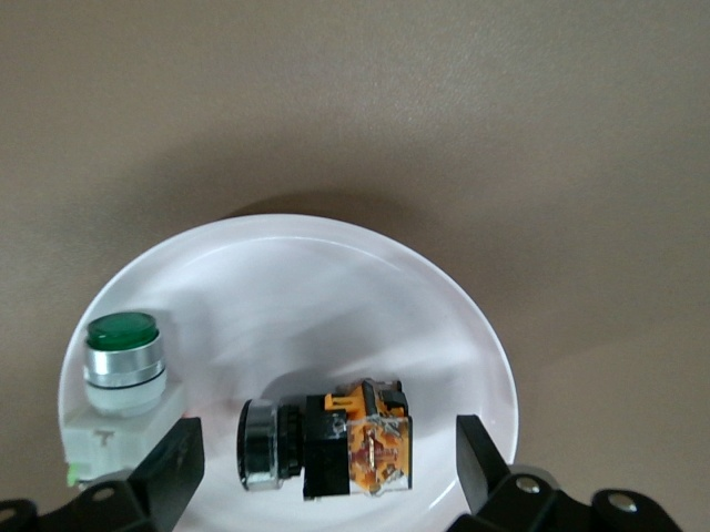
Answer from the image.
The camera is separated from the orange switch @ (334, 449) by 16.7 cm.
In image space, the end effector points at the pink plate @ (312, 288) after moving up.
In the end effector's frame, the orange switch @ (334, 449)'s up/down displacement from the approach line is 1.2 cm down.
Along the gripper's pointing direction, the pink plate @ (312, 288) lies ahead of the fingertips by 1.8 cm.
For the fingers to line up with the pink plate @ (312, 288), the hand should shift 0.8 cm left.
The TCP must translate sideways to align with the orange switch @ (334, 449), by 0.2 cm right.
